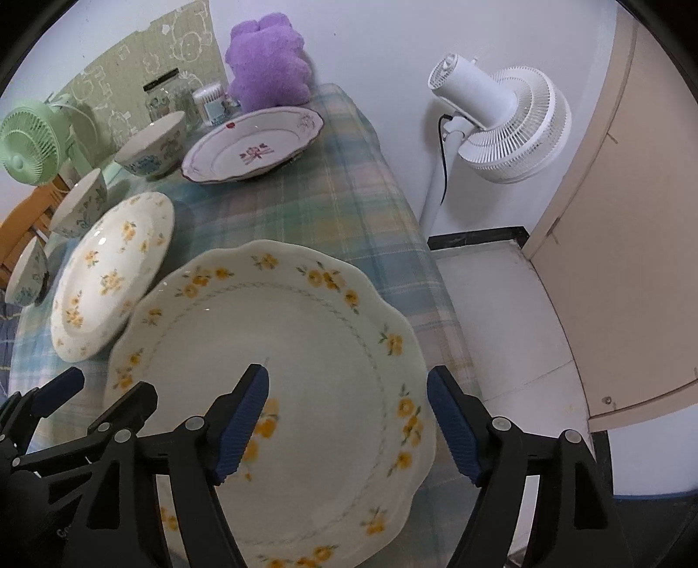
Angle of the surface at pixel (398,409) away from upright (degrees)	44
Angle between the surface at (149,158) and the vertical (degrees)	17
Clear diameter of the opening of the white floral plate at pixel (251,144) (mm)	163
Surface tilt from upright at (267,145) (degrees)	87
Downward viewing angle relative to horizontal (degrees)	59
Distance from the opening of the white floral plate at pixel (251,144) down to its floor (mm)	27
